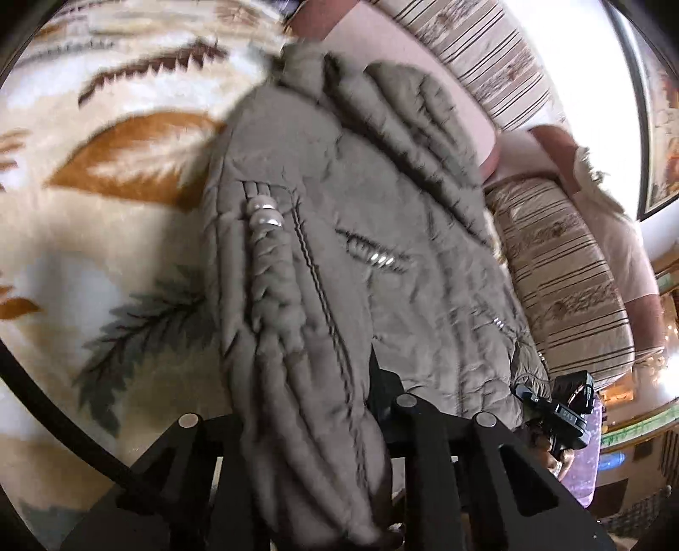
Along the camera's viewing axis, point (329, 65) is 239 mm out.
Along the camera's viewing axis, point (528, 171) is 716 mm out.
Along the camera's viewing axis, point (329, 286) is 99 mm out.
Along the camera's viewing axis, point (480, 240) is 441 mm out.
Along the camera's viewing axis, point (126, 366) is 96 mm out.
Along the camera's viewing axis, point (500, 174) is 776 mm out.
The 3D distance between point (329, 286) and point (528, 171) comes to 1034 mm.
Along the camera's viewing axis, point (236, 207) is 109 mm out.
